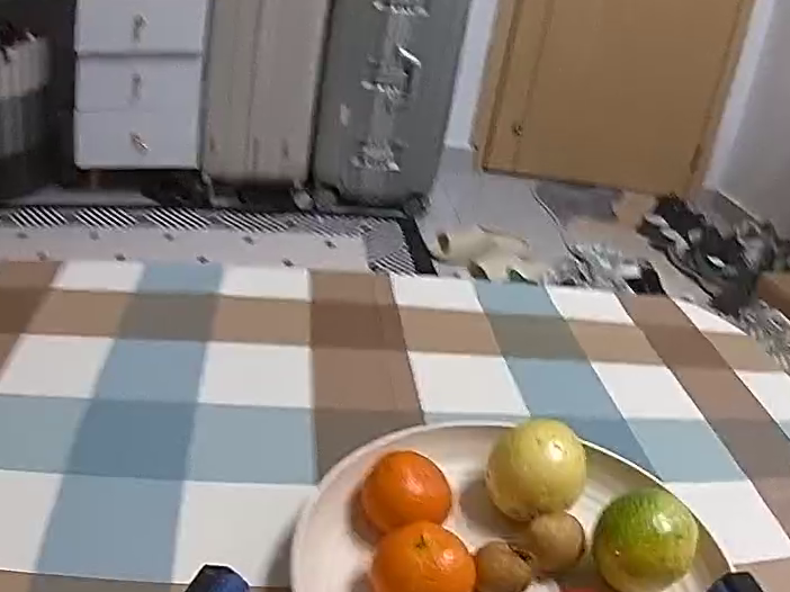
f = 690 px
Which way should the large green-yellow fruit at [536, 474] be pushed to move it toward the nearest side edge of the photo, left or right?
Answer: Right
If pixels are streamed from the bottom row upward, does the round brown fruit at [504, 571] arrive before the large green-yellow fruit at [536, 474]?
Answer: Yes
